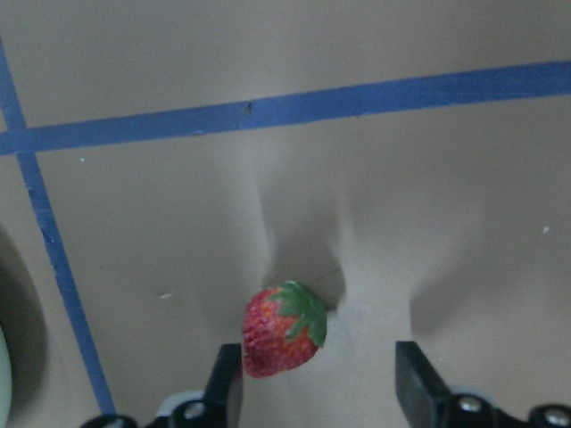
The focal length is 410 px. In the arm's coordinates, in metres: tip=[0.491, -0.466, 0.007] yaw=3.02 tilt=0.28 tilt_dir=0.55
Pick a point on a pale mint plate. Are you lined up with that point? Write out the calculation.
Pale mint plate: pixel (4, 360)
Going straight down, the gripper lands at: (323, 346)
Offset right in the image ≈ -0.144 m
Offset up in the image ≈ -0.012 m
Image right, in the arm's axes = (cos(yaw), sin(yaw)) = (cos(3.02), sin(3.02)) = (-0.993, 0.121)
Image up, in the arm's axes = (-sin(yaw), cos(yaw)) = (-0.121, -0.993)
Move = offset right * image right + offset up * image up = -0.144 * (-0.993, 0.121) + (-0.012) * (-0.121, -0.993) = (0.144, -0.006) m
New position = tip + move = (0.491, -0.466) + (0.144, -0.006) = (0.635, -0.472) m
Length of the move = sqrt(0.144^2 + (-0.006)^2) = 0.144 m
Lined up (within 0.02 m)? 0.144 >= 0.02, so no
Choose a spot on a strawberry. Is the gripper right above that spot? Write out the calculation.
Strawberry: pixel (284, 327)
Going straight down, the gripper lands at: (323, 346)
Offset right in the image ≈ -0.010 m
Offset up in the image ≈ 0.023 m
Image right, in the arm's axes = (cos(yaw), sin(yaw)) = (cos(3.02), sin(3.02)) = (-0.993, 0.121)
Image up, in the arm's axes = (-sin(yaw), cos(yaw)) = (-0.121, -0.993)
Move = offset right * image right + offset up * image up = -0.010 * (-0.993, 0.121) + 0.023 * (-0.121, -0.993) = (0.007, -0.024) m
New position = tip + move = (0.491, -0.466) + (0.007, -0.024) = (0.498, -0.490) m
Length of the move = sqrt(0.007^2 + (-0.024)^2) = 0.025 m
Lined up (within 0.02 m)? 0.025 >= 0.02, so no
